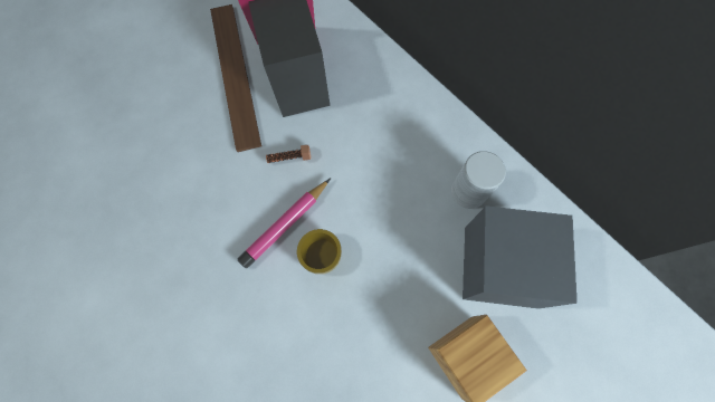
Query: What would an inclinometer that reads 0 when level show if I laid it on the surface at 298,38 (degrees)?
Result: around 0°
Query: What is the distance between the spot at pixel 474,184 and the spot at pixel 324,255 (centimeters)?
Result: around 12.4 cm
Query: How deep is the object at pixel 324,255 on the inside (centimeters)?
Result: around 1.7 cm
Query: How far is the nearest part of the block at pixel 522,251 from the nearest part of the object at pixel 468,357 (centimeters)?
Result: around 1.2 cm
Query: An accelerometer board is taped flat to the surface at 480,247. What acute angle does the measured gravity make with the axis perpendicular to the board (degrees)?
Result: around 88°
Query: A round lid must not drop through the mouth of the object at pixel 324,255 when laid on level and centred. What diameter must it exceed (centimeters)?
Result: around 2.7 cm
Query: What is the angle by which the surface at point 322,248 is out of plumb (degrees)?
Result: around 90°
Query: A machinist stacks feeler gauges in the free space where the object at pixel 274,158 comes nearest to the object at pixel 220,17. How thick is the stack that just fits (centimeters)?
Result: around 1.3 cm
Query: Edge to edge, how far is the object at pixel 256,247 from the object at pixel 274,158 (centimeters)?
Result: around 2.3 cm
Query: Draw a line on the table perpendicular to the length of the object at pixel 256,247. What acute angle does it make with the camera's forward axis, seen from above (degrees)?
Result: around 46°
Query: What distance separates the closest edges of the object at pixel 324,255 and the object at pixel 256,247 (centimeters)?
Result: around 1.8 cm
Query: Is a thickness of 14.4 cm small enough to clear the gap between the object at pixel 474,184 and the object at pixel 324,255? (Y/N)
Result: N
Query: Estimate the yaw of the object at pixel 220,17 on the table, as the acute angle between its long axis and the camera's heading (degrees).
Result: around 12°
